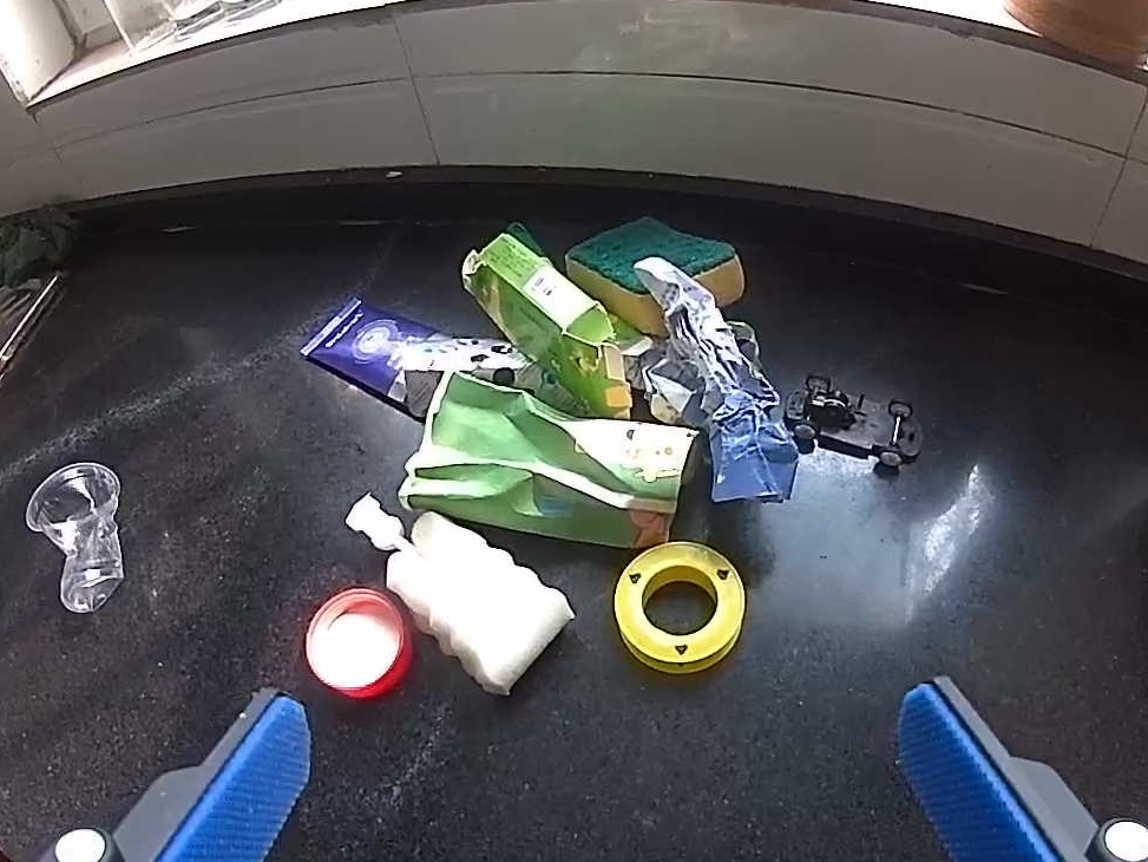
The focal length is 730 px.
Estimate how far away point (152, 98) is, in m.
0.440
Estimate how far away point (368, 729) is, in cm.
31.1
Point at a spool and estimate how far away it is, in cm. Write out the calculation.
Location: (657, 567)
Edge pixels: (679, 542), (679, 673)
Span in pixels = 673 - 542 = 131 px
Physical span ≈ 5.9 cm
Depth = focal length * physical span / span in pixels = 730 * 5.9 / 131 = 32.9 cm
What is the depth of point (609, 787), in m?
0.288
